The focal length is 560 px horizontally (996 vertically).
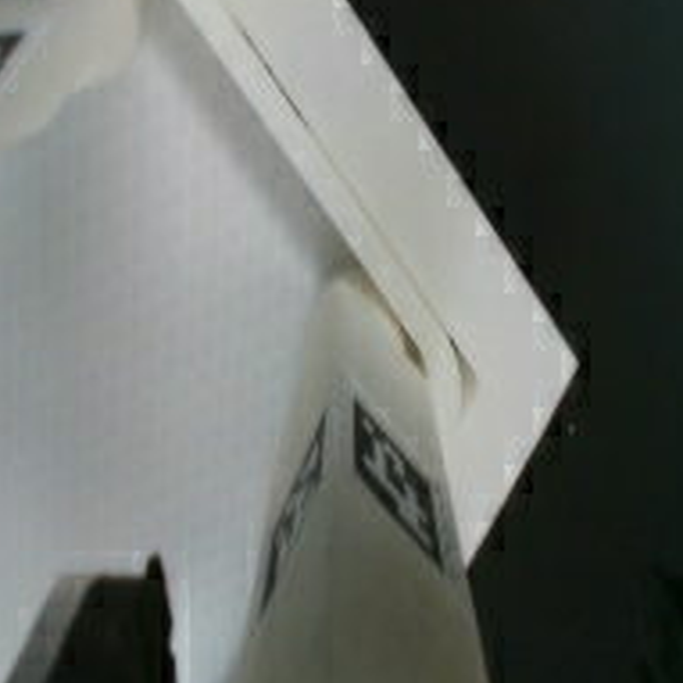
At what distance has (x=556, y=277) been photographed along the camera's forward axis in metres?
0.186

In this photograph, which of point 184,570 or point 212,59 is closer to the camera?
point 212,59

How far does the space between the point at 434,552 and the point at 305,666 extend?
38 millimetres

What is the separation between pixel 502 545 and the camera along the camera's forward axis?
0.205 m

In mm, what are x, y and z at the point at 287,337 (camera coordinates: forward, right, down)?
(189, -18, -1)

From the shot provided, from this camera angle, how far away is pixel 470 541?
6.67 inches

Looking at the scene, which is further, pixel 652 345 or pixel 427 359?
pixel 652 345

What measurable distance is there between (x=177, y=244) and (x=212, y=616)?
0.252ft

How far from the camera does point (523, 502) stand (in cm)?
20.1

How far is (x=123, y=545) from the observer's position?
202mm

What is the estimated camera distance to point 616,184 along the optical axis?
0.591ft

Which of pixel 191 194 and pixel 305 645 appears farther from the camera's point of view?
pixel 191 194

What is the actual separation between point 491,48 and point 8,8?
128mm

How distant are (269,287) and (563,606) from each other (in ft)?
0.414

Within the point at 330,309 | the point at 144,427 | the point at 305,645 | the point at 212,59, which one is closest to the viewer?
the point at 305,645

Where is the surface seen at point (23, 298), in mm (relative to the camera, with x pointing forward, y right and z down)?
(186, -102, -8)

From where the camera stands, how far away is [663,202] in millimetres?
181

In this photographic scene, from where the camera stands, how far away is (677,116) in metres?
0.176

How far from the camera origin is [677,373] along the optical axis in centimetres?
19.2

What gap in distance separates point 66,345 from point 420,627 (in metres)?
0.148

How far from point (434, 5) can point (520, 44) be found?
0.028 m

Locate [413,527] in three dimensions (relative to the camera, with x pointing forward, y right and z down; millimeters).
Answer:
(102, 13, 19)

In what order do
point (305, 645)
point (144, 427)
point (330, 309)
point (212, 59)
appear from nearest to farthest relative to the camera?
point (305, 645) → point (330, 309) → point (212, 59) → point (144, 427)
